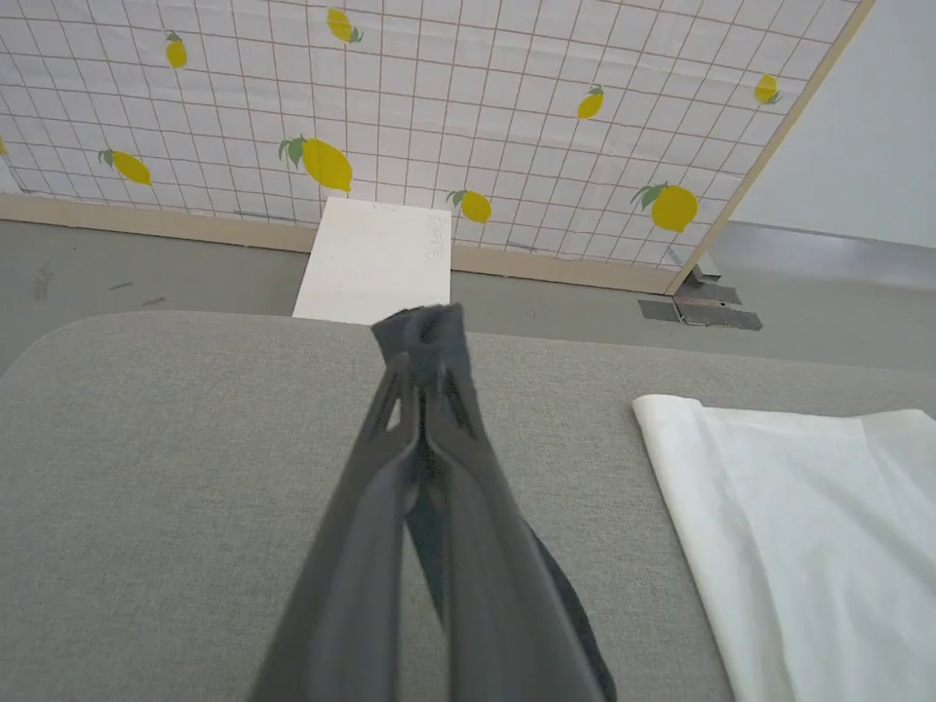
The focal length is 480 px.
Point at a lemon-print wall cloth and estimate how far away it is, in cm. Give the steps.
Location: (566, 118)
Opposite edges: (0, 134), (772, 134)
Apparent size = 772 − 0 = 772 px
True size ≈ 126.8 cm
Depth = focal length × true size ÷ apparent size = 480 × 126.8 ÷ 772 = 78.8 cm
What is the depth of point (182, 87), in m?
0.724
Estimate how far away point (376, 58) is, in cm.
67.3
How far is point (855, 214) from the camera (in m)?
0.992
